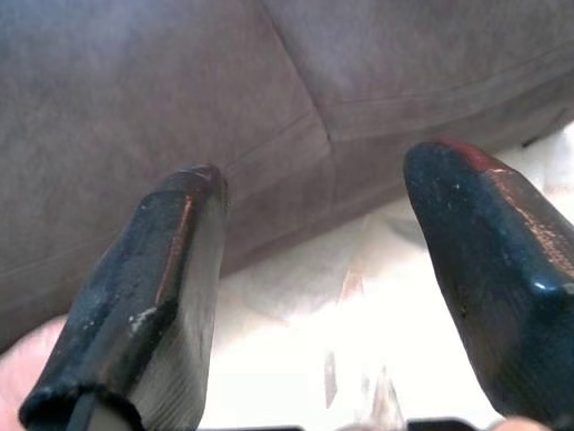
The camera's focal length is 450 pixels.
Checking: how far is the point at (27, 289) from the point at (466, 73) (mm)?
510
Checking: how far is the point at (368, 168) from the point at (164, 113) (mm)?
245
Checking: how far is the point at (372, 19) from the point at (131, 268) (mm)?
488
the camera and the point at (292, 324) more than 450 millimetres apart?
Yes.
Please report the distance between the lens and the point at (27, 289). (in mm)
418
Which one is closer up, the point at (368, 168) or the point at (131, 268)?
point at (131, 268)
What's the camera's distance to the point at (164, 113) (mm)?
422
